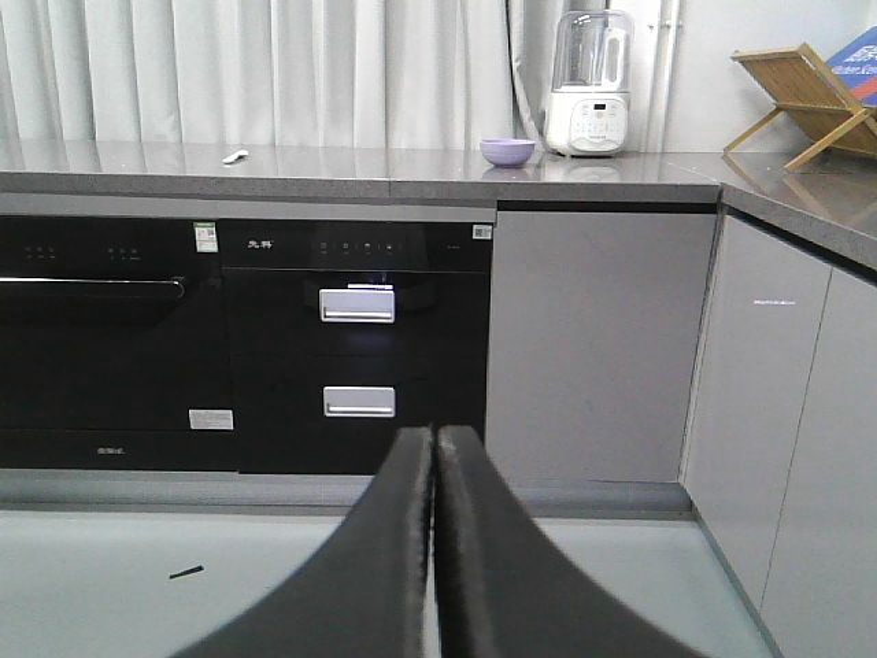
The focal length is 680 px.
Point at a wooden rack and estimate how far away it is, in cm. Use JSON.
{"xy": [805, 89], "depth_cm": 162.6}
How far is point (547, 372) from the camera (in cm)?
155.4
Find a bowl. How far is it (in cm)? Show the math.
Location: (500, 151)
Edge pixels: (483, 152), (532, 152)
Size in the image = 532 - 483 = 49 px
Real size: about 11.3 cm
Depth = focal length * real size / size in the image = 680 * 11.3 / 49 = 156.8 cm
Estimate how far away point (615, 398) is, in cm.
157.9
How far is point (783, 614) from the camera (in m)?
1.185
